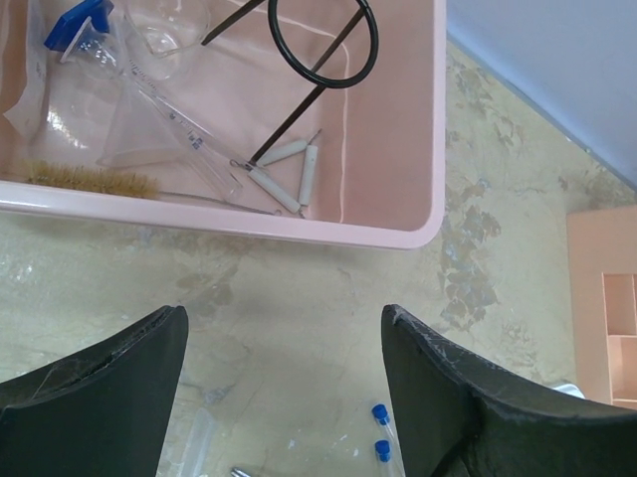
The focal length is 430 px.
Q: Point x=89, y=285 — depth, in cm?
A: 31.1 cm
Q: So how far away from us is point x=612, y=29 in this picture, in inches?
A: 18.3 in
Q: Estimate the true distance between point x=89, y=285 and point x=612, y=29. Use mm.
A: 571 mm
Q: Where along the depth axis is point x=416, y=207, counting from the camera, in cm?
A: 29.4 cm
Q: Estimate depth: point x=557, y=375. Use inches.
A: 22.1 in
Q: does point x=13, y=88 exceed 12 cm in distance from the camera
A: yes
